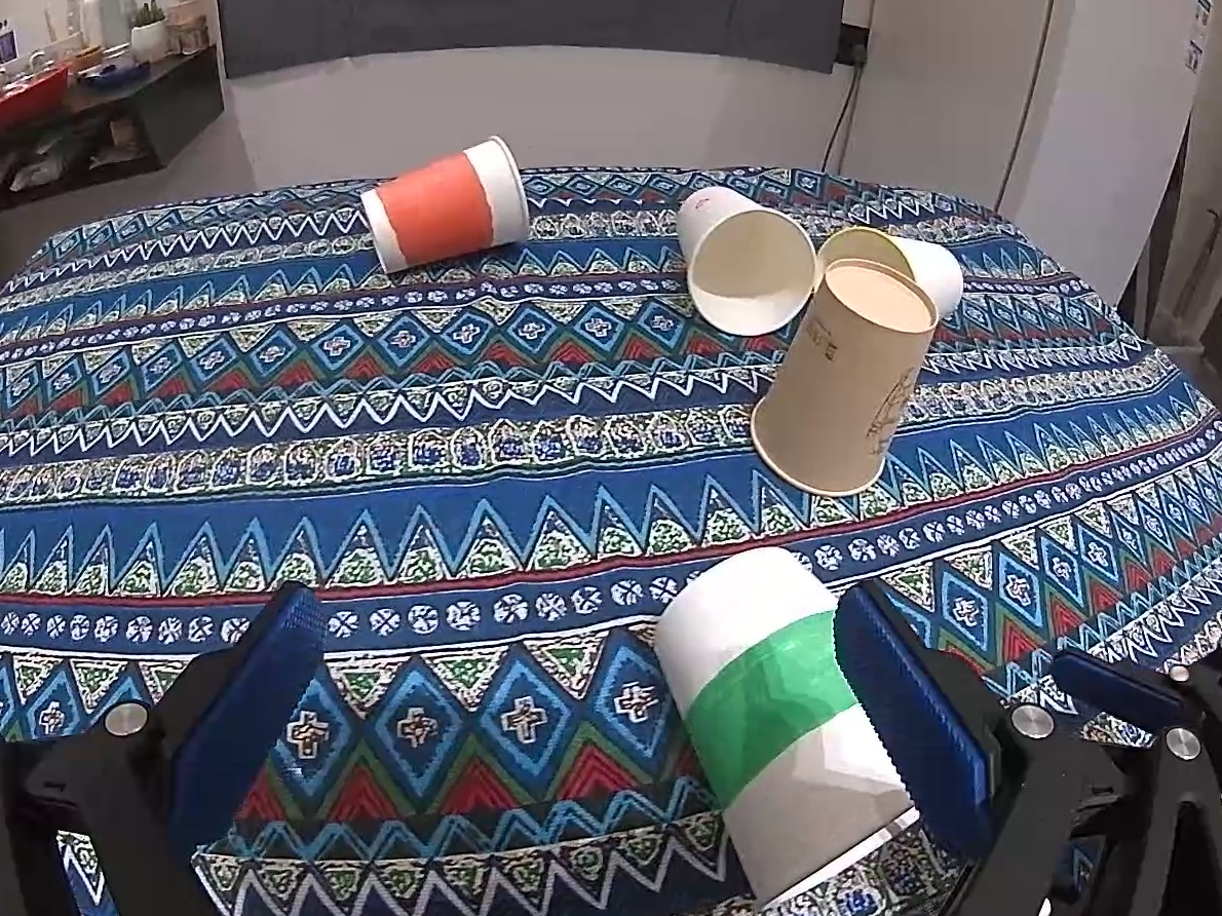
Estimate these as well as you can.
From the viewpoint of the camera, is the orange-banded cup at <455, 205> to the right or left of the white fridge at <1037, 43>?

Left.

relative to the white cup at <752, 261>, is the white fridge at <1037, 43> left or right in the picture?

Right.

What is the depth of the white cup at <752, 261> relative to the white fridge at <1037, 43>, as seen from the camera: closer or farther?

Closer.

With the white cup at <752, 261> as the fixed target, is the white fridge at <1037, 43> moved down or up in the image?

Down.

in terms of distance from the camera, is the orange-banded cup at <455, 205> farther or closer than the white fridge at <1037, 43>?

Closer.

